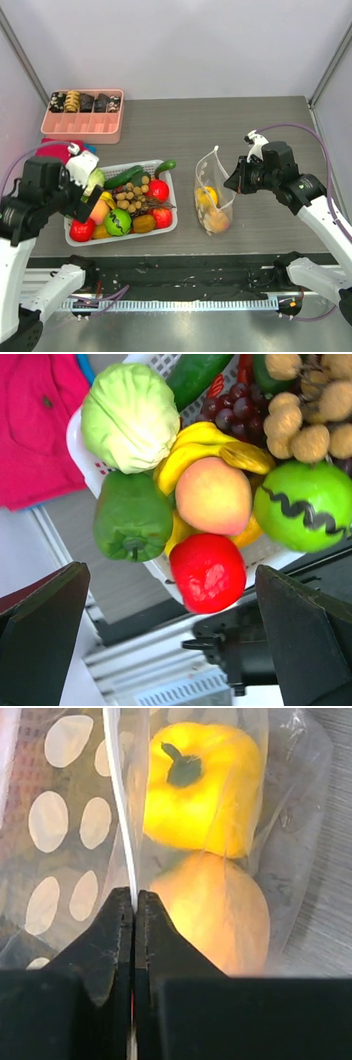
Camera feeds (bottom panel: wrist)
[request] What's the camera's distance to the yellow pepper located at (201, 787)?
Options: 9.9 inches | 5.3 inches | 2.9 inches | 18.3 inches
[reply] 9.9 inches
[request] Of the peach located at (216, 910) and the point at (305, 745), which sits deeper in the scene?
Options: the peach located at (216, 910) | the point at (305, 745)
[reply] the point at (305, 745)
[request] How far back from the lens is the point at (289, 915)?
Options: 9.2 inches | 13.0 inches | 18.4 inches | 6.5 inches
[reply] 13.0 inches
[request] The point at (90, 970) or the point at (0, 759): which one is nearer the camera?
Options: the point at (90, 970) | the point at (0, 759)
[reply] the point at (90, 970)
[request] Which lies at a shorter distance from the camera: the point at (268, 873) or the point at (40, 762)?
Options: the point at (40, 762) | the point at (268, 873)
[reply] the point at (40, 762)
[request] How far does the point at (317, 757) lie from the point of view of this shot?
Options: 6.3 inches | 3.3 inches | 12.2 inches
[reply] 12.2 inches
